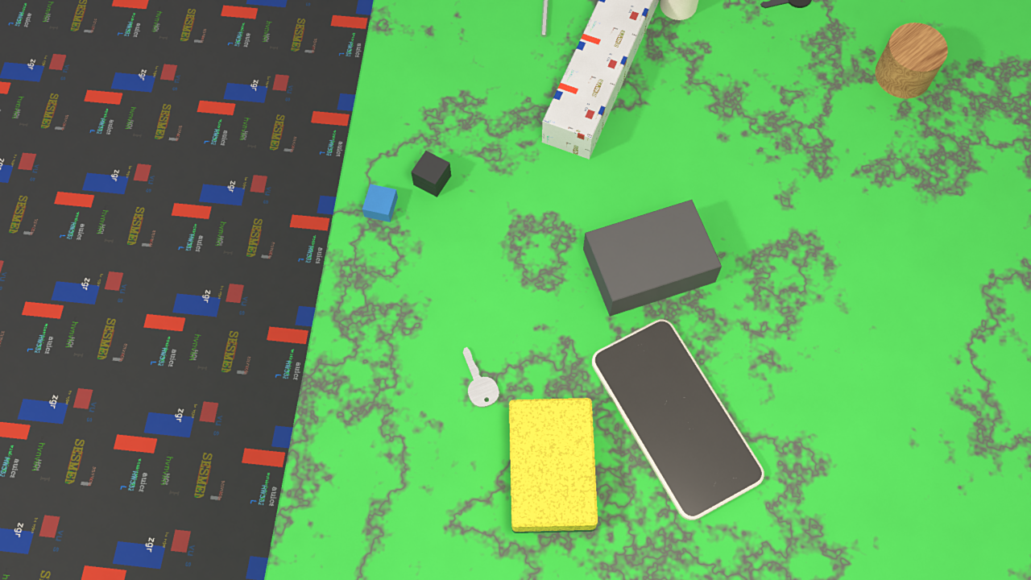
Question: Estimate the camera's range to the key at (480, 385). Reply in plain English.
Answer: It's 925 mm away.

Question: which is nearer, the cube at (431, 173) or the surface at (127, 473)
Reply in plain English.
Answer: It's the cube at (431, 173).

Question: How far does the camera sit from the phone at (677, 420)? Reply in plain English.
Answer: Looks like 908 mm.

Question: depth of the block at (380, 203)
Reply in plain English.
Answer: Around 975 mm.

